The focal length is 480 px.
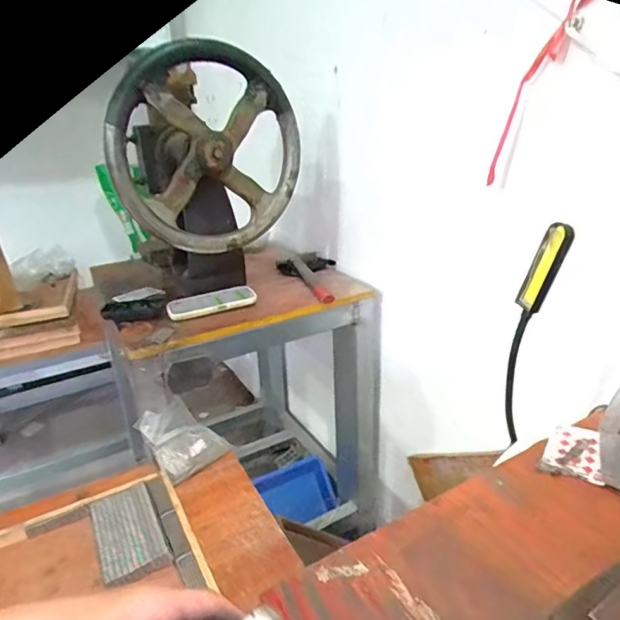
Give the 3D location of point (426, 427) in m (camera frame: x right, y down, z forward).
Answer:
(0.277, 0.281, 1.142)

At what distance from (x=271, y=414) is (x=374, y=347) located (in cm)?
65.8

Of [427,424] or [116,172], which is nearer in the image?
[116,172]

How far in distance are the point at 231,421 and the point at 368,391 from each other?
0.74m

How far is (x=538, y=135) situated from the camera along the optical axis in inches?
24.35

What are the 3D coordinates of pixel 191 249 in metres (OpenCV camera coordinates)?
(-0.232, -0.118, 0.938)

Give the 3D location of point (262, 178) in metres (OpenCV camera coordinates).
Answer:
(-0.098, -0.268, 0.979)

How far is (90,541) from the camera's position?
0.71m

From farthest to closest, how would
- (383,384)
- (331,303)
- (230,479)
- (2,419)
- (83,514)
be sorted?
(2,419)
(383,384)
(331,303)
(230,479)
(83,514)

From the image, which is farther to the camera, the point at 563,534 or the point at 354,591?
the point at 563,534

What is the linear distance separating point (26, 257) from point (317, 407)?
1042mm

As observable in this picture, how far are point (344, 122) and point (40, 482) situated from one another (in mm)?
1295

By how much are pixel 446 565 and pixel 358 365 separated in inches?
26.76

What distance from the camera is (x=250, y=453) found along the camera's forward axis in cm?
148.6

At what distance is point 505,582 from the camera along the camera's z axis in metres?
0.38

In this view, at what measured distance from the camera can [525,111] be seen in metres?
0.63

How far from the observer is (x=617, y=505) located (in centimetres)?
43.8

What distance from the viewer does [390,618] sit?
13.86 inches

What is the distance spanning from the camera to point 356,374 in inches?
42.40

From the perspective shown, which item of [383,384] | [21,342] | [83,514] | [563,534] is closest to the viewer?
[563,534]

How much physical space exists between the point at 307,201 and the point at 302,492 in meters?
0.78

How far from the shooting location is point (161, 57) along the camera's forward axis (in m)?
0.85

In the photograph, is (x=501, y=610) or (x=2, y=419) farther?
(x=2, y=419)
